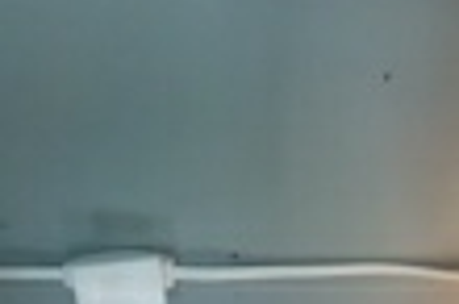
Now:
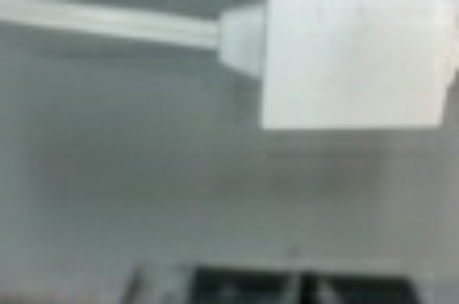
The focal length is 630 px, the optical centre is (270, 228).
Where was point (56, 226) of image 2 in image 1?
out of view
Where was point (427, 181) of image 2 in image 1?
out of view
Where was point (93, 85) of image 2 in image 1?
[10, 295]
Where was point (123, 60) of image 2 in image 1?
[23, 283]
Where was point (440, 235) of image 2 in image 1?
out of view
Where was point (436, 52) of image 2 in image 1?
[148, 281]
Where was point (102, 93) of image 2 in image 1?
[14, 298]
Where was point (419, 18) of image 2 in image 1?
[137, 269]
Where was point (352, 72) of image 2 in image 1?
[114, 292]
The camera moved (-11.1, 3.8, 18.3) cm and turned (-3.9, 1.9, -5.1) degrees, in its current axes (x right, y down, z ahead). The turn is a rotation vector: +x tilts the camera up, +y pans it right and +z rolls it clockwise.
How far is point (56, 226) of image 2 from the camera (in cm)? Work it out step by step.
Match in image 1: out of view, so can't triangulate
Depth by eye ≈ 18.8 cm
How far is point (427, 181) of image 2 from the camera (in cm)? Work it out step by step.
Match in image 1: out of view, so can't triangulate
Depth by eye ≈ 18.1 cm
